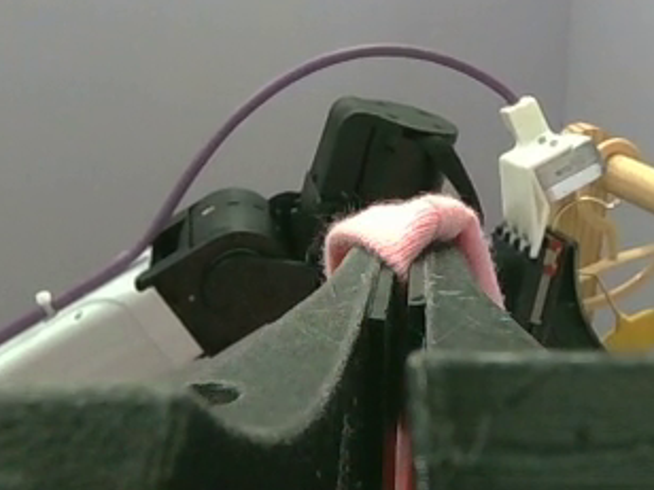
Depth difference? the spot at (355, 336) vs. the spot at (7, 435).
Approx. 0.057 meters.

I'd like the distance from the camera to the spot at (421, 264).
Approx. 0.120 meters.

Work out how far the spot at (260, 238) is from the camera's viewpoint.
Approx. 0.446 meters.

